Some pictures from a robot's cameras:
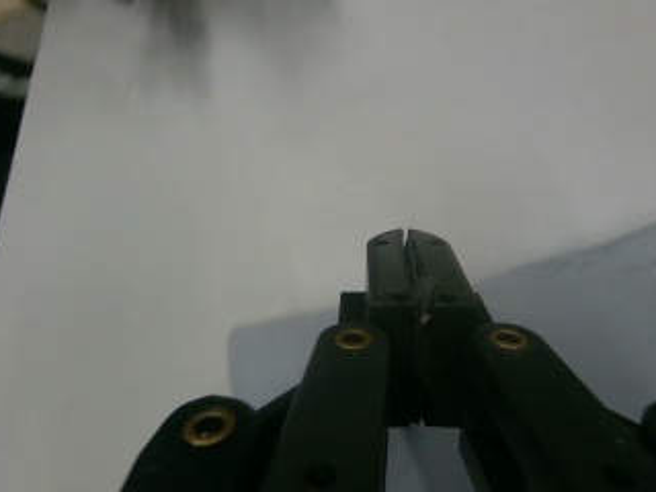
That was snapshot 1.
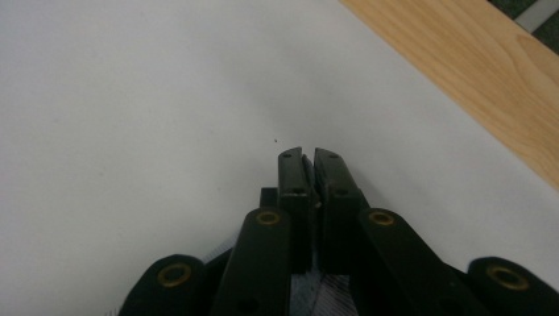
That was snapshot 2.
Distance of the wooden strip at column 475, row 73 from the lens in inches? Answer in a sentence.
The depth of the wooden strip at column 475, row 73 is 6.9in.
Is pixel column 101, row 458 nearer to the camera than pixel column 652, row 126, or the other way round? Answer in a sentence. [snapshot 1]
When pixel column 652, row 126 and pixel column 101, row 458 are compared by distance to the camera, the closer is pixel column 101, row 458.
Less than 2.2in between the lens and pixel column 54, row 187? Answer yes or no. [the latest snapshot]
No
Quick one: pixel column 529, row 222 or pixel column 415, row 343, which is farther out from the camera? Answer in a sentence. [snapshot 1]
Looking at pixel column 415, row 343 and pixel column 529, row 222, the one further back is pixel column 529, row 222.
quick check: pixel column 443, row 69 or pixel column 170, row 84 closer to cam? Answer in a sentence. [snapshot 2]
Comparing how far pixel column 443, row 69 and pixel column 170, row 84 are from the camera, the nearer is pixel column 170, row 84.
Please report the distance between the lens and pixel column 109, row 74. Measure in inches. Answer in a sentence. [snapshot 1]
Pixel column 109, row 74 has a depth from the camera of 10.5in.
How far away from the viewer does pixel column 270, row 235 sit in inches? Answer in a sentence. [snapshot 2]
Along the camera's viewing axis, pixel column 270, row 235 is 2.6in out.
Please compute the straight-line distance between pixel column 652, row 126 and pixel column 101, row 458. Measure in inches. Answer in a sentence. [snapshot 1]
Pixel column 652, row 126 and pixel column 101, row 458 are 11.5in apart.
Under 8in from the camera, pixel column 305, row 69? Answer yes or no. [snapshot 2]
Yes
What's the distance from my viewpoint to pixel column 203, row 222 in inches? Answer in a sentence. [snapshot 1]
Pixel column 203, row 222 sits 8.3in from the camera.
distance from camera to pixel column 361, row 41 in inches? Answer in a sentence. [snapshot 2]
The z-distance from the camera to pixel column 361, row 41 is 6.1in.
